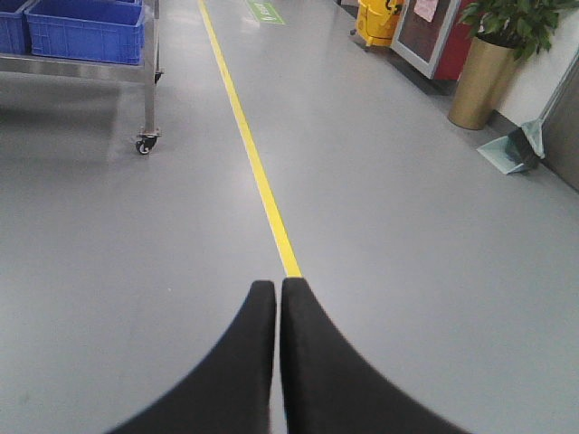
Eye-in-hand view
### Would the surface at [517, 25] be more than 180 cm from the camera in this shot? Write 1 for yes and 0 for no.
1

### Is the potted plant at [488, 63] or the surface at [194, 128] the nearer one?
surface at [194, 128]

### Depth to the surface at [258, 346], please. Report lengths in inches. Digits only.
3.3

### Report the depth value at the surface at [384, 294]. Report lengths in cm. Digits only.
154.0

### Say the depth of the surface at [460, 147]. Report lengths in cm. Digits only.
261.5

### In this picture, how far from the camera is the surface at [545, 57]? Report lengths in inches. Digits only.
98.1

